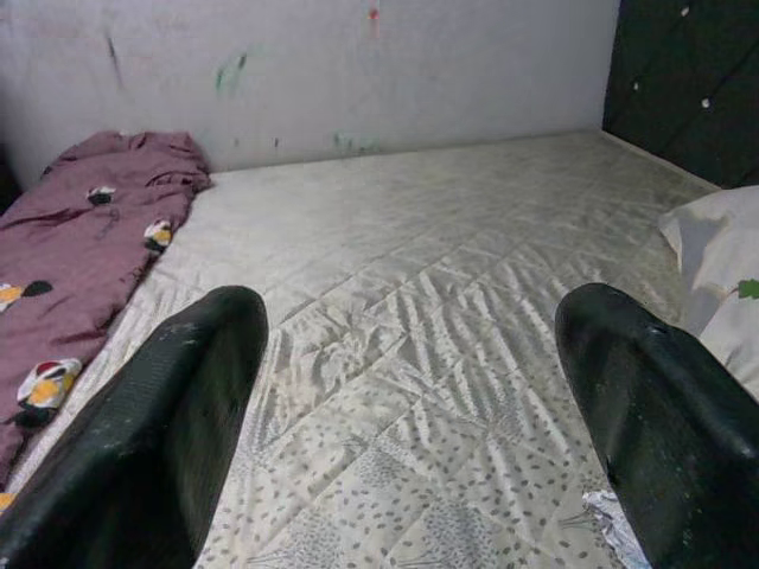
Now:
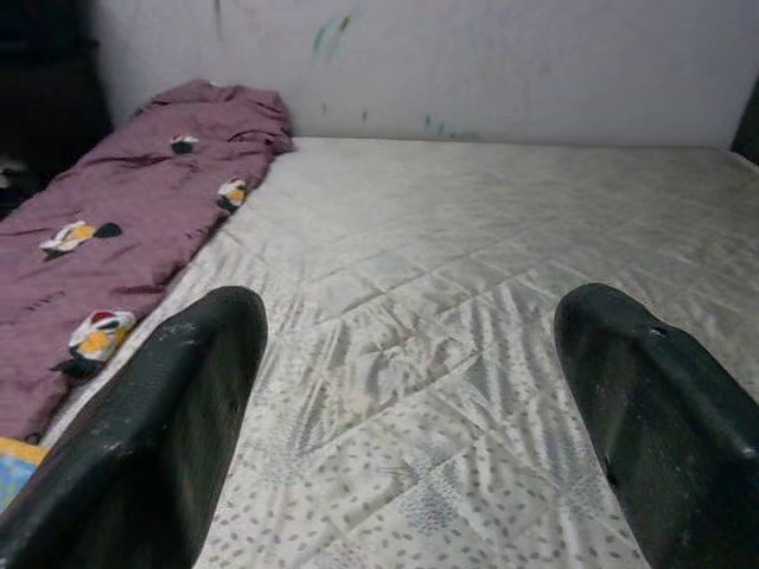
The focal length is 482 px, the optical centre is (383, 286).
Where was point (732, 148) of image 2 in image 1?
[603, 127]
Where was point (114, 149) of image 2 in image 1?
[28, 210]
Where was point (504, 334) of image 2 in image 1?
[427, 314]
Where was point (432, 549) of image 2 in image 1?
[386, 497]
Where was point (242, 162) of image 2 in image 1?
[163, 204]
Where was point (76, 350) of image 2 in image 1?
[26, 402]
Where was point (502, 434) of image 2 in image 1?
[434, 395]
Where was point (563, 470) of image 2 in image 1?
[488, 412]
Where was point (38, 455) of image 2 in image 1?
[8, 498]
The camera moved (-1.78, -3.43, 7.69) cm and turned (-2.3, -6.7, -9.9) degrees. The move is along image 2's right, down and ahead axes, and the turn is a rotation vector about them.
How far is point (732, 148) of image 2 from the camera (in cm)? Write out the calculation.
Match in image 1: (603, 127)
Lens distortion: small
Without the rotation = (603, 127) rotated by (2.3, 6.7, 9.9) degrees = (707, 143)
Shift in x = 707 - 732 = -25 px
Pixels from centre = 707 - 383 = 324 px
Depth = (focal length × move right - pixels from centre × move ahead) / shift = (482 × (-1.78) - 324 × 7.69) / (-25) = (-857.96 - 2491.56) / (-25) = -3349.52 / (-25) = 134.0 cm
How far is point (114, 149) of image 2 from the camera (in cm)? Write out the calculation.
Match in image 1: (28, 210)
Lens distortion: small
Without the rotation = (28, 210) rotated by (2.3, 6.7, 9.9) degrees = (124, 145)
Shift in x = 124 - 114 = 10 px
Pixels from centre = 124 - 383 = -259 px
Depth = (focal length × move right - pixels from centre × move ahead) / shift = (482 × (-1.78) - (-259) × 7.69) / 10 = (-857.96 - (-1991.71)) / 10 = 1133.75 / 10 = 113.4 cm
